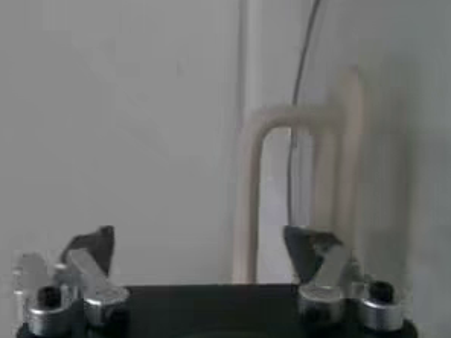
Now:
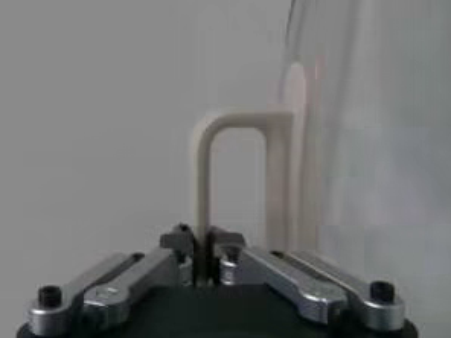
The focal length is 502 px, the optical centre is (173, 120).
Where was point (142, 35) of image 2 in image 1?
[53, 79]
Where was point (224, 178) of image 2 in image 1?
[147, 212]
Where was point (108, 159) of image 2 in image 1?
[31, 202]
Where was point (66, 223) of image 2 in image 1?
out of view
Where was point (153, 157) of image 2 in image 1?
[74, 197]
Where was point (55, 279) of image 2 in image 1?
out of view
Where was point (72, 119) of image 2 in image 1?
out of view
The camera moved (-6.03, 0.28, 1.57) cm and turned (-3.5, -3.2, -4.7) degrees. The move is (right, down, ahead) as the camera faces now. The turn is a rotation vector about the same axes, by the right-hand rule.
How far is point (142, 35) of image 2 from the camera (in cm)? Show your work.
Same point in image 1: (53, 79)
Lens distortion: small
Corrected for the turn = (53, 79) rotated by (3.5, 3.2, 4.7) degrees = (86, 40)
Parallax in x = 86 − 142 = -56 px
Pixels from centre = 86 − 173 = -87 px
Depth = (focal length × move right − pixels from centre × move ahead) ÷ parallax = (502 × (-6.03) − (-87) × 1.57) ÷ (-56) = (-3027.06 − (-136.59)) ÷ (-56) = -2890.47 ÷ (-56) = 51.6 cm
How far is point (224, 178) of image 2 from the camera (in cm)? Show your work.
Same point in image 1: (147, 212)
Lens distortion: small
Corrected for the turn = (147, 212) rotated by (3.5, 3.2, 4.7) degrees = (169, 179)
Parallax in x = 169 − 224 = -55 px
Pixels from centre = 169 − 173 = -4 px
Depth = (focal length × move right − pixels from centre × move ahead) ÷ parallax = (502 × (-6.03) − (-4) × 1.57) ÷ (-55) = (-3027.06 − (-6.28)) ÷ (-55) = -3020.78 ÷ (-55) = 54.9 cm
